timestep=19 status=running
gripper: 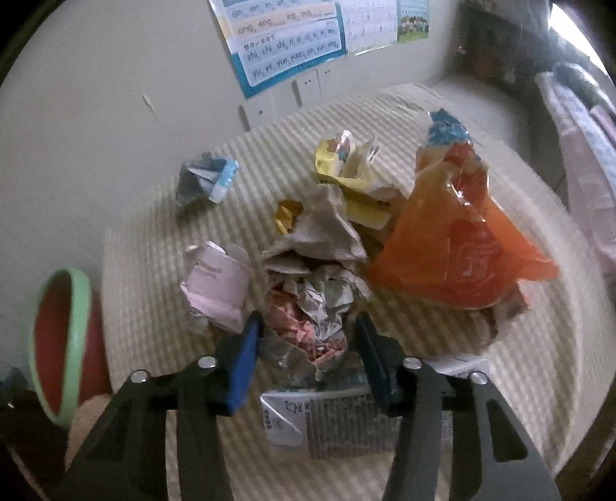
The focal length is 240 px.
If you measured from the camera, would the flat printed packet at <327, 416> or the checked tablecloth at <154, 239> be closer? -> flat printed packet
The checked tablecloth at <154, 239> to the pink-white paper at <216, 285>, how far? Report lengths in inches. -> 5.2
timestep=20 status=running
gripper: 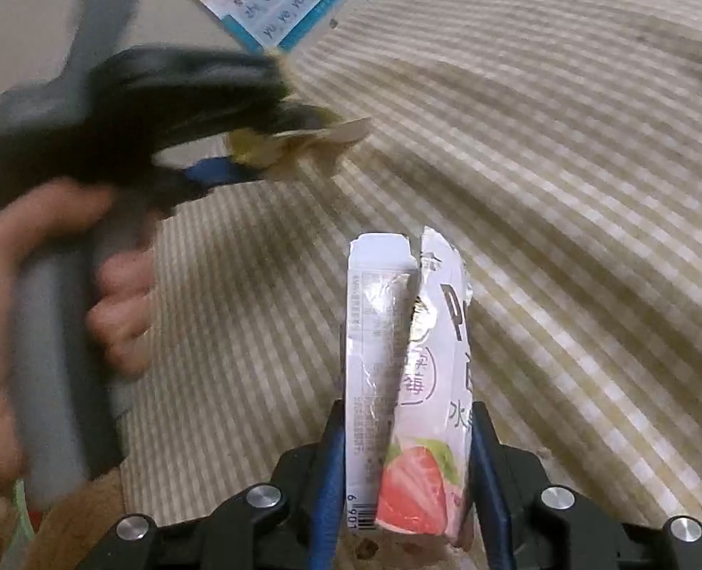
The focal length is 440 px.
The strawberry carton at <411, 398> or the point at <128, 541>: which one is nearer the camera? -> point at <128, 541>
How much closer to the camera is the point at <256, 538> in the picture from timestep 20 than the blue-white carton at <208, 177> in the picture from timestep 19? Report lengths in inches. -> 5.5
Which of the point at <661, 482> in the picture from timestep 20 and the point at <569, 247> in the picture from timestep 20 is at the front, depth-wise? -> point at <661, 482> in the picture from timestep 20
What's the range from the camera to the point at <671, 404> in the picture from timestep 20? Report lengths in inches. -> 3.9
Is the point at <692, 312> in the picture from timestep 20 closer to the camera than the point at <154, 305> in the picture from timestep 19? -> Yep
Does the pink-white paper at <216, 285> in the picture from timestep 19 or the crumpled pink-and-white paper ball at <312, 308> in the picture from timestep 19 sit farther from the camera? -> pink-white paper
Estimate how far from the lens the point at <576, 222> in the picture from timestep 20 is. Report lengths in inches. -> 5.8
